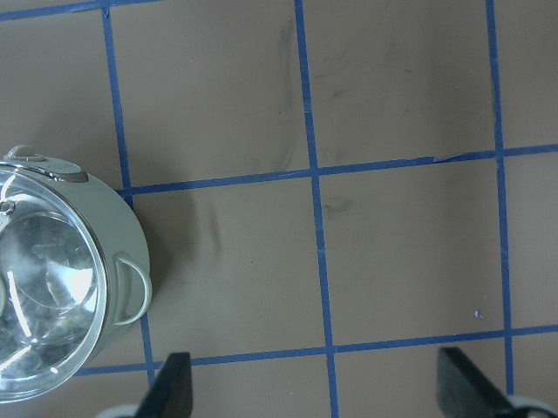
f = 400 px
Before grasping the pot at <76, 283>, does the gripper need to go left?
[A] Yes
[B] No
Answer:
A
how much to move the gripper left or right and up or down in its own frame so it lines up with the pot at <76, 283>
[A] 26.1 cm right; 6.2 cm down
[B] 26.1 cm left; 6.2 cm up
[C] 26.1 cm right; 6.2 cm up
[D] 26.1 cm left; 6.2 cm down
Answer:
D
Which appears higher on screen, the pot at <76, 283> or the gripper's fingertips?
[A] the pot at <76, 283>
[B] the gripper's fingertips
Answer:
A
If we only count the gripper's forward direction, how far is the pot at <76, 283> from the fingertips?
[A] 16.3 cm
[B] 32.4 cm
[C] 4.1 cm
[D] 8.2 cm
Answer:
B
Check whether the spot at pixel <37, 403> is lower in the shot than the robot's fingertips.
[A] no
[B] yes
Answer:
B
